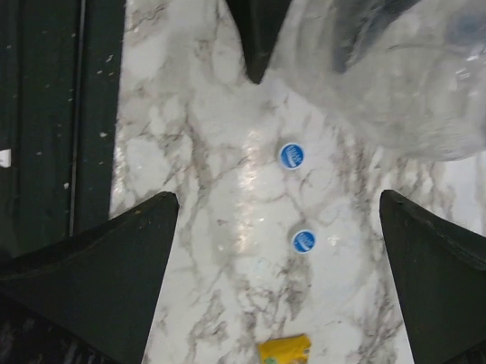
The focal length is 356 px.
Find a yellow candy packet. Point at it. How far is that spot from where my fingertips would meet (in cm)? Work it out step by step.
Where the fingertips would meet: pixel (277, 198), depth ≈ 14.9 cm
Yellow candy packet: pixel (282, 352), depth ≈ 40.6 cm
Ahead = object depth - fingertip depth = 40.6 - 14.9 = 25.7 cm
Right of the fingertips ≈ -0.5 cm
Down from the fingertips ≈ 21.1 cm
Distance = √(ahead² + right² + down²) = √(25.7² + (-0.5)² + 21.1²) = 33.3 cm
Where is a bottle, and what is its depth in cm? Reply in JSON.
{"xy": [407, 68], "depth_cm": 9.8}
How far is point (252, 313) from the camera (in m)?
0.41
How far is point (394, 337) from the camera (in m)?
0.46
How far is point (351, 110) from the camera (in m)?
0.12
